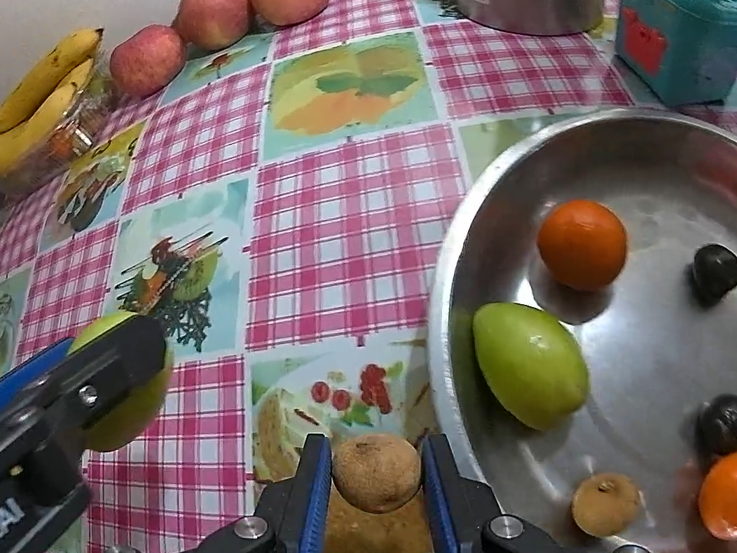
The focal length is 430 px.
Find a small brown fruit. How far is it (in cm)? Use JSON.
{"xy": [377, 472], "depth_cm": 11.4}
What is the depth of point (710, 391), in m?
0.150
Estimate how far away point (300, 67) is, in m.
0.282
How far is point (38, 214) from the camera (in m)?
0.329
